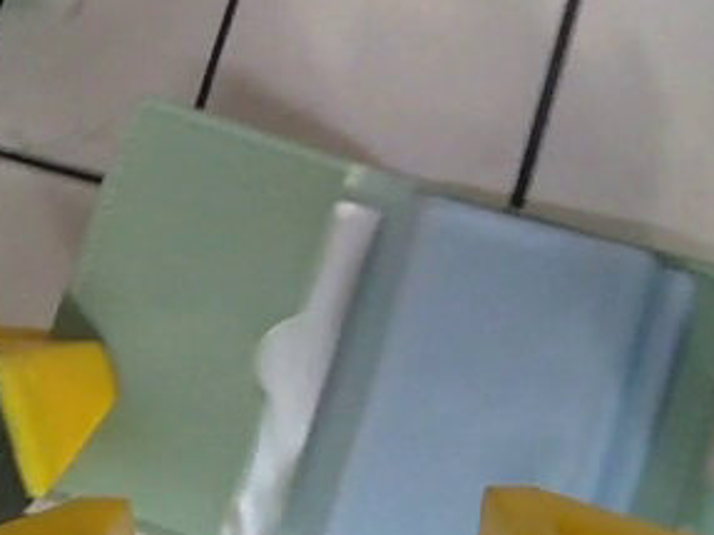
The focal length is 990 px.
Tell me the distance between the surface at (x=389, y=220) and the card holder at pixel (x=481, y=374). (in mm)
about 46 mm
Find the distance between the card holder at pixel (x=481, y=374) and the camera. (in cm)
about 22.1 cm
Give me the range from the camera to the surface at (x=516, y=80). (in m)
about 0.238 m
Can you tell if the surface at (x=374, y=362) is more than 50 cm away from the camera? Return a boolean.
false
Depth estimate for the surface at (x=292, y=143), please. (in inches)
about 10.1 in
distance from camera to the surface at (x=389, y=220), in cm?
about 24.4 cm
